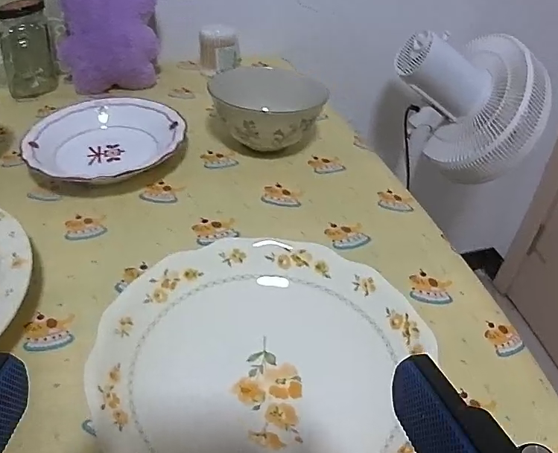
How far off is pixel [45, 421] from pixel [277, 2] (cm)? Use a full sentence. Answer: A straight line from pixel [277, 2] to pixel [45, 421] would be 70.5 cm long.
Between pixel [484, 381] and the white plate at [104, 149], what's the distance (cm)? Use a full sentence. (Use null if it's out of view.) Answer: Taking depth into account, pixel [484, 381] and the white plate at [104, 149] are 43.0 cm apart.
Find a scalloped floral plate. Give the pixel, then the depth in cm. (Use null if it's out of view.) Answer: [264, 386], 27.7 cm
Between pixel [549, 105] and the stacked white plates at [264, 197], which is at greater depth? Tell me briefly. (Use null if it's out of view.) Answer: null
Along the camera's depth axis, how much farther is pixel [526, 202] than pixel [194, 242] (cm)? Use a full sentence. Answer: The camera's distance to pixel [526, 202] is greater than its distance to pixel [194, 242] by 93.0 cm.
